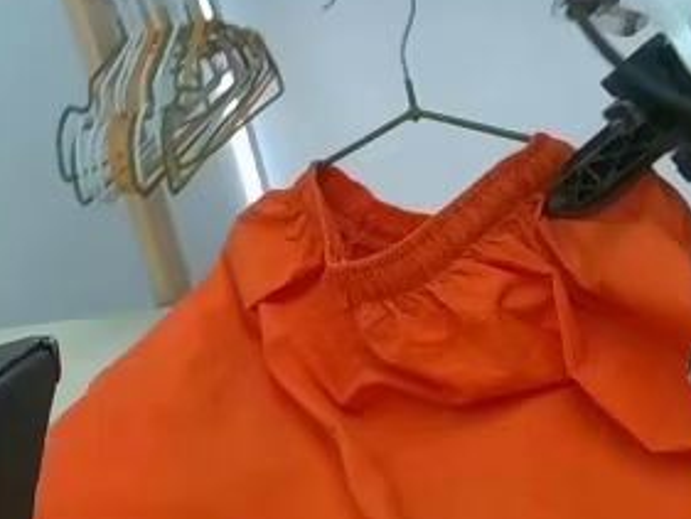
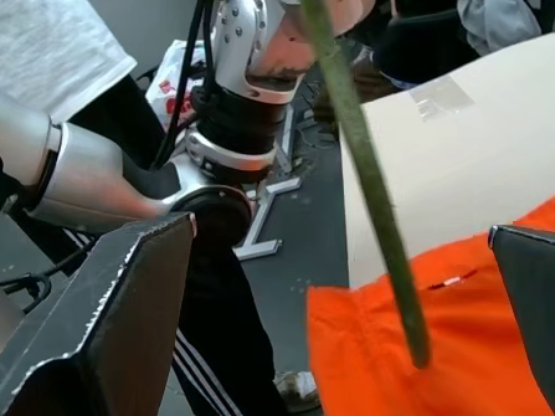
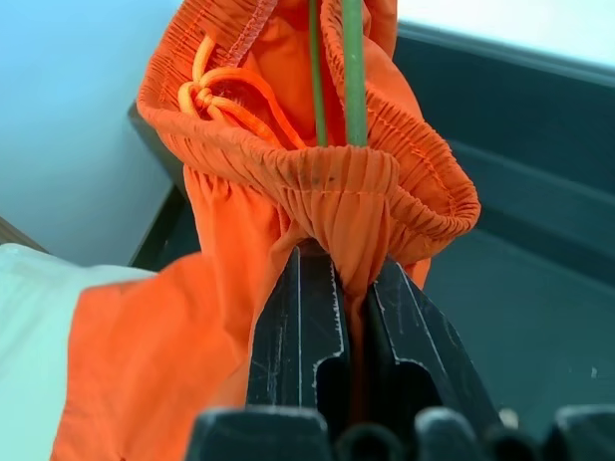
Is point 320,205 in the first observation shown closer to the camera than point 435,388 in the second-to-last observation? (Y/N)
N
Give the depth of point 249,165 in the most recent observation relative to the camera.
about 3 inches
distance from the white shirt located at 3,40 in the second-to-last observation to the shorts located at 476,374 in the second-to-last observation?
about 34 inches
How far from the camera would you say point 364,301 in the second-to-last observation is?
about 13 inches
